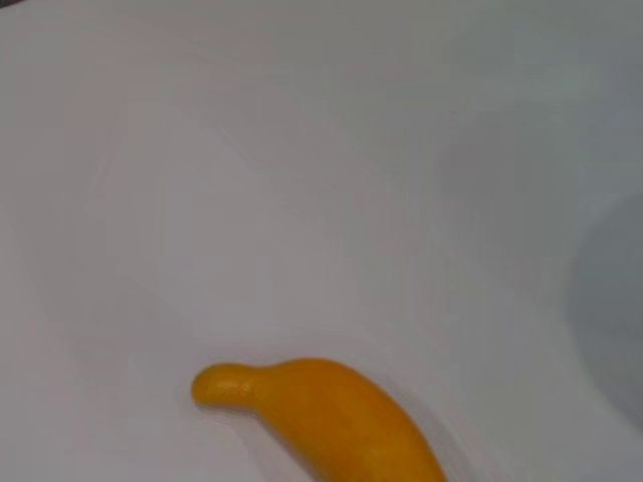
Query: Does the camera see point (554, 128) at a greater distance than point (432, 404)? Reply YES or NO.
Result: YES
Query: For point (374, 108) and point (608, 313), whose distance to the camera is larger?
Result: point (374, 108)
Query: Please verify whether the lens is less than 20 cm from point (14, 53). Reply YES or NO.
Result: NO
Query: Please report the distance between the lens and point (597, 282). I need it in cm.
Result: 25.7 cm
